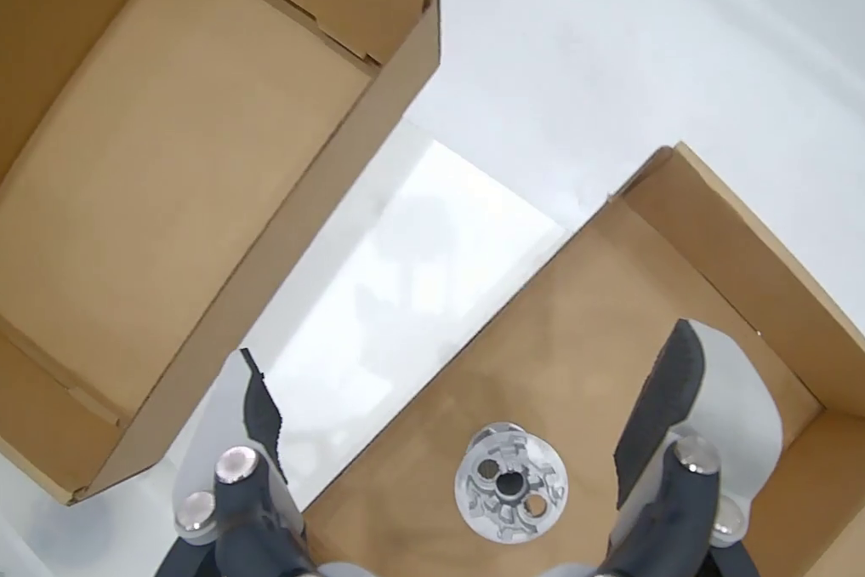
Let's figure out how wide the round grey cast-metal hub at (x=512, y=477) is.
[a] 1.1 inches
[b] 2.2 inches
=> b
